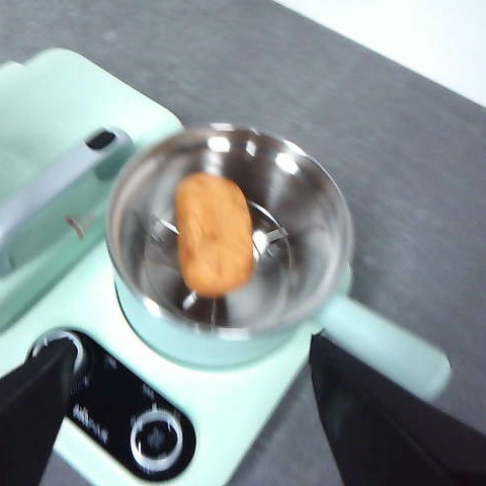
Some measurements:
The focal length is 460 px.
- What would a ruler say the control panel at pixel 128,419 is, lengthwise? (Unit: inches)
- 3.7 in
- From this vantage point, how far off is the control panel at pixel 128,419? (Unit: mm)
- 311 mm
